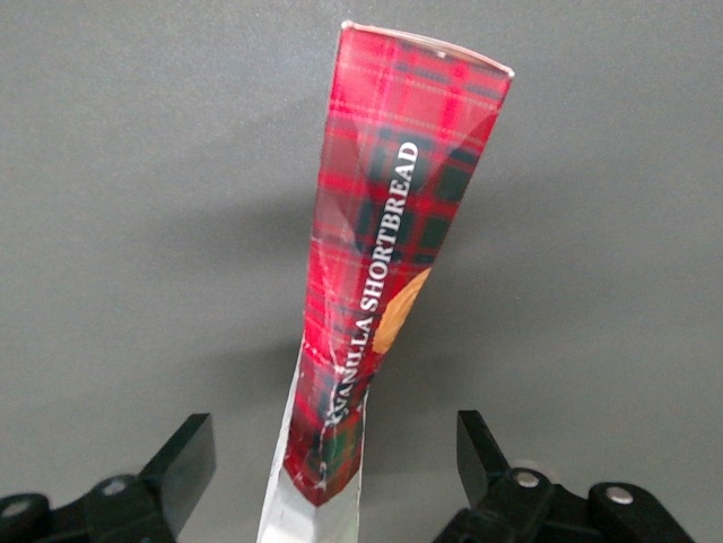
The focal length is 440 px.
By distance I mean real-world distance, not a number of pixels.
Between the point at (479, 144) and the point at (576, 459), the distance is 23.8 centimetres.
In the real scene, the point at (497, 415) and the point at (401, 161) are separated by 19.7 centimetres, point to point.
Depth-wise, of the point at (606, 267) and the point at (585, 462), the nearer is the point at (606, 267).
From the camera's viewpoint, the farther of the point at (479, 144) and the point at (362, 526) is the point at (362, 526).
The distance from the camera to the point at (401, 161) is 10.2 centimetres.
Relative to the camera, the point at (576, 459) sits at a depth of 26.6 centimetres.
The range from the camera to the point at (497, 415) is 25.2 centimetres.
